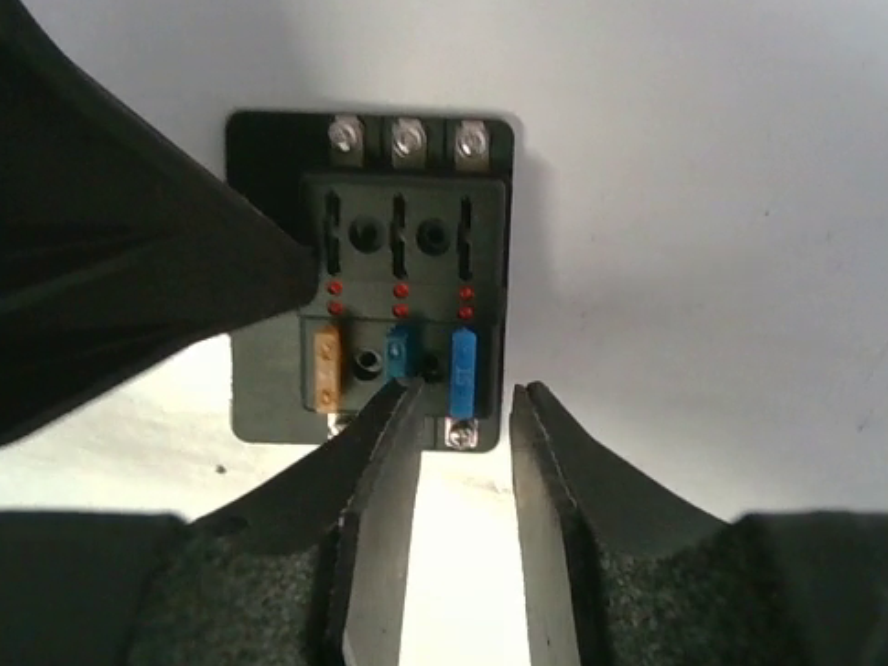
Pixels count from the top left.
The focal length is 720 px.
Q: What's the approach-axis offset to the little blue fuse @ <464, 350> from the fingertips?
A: 1.5 cm.
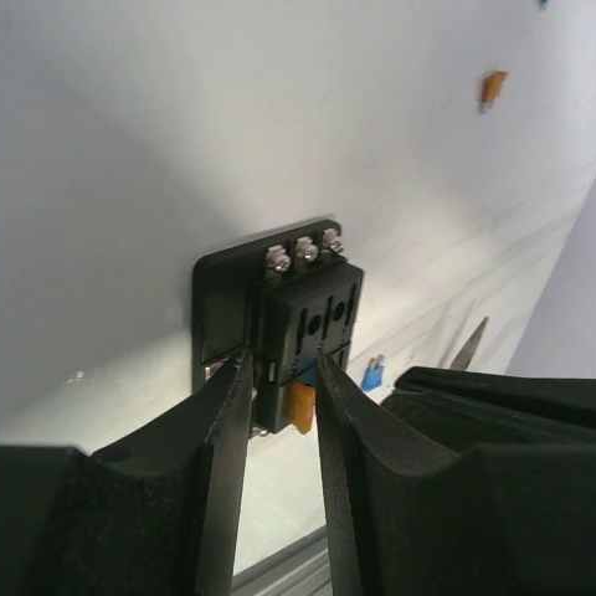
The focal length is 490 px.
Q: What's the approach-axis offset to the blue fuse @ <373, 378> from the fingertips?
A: 6.5 cm.
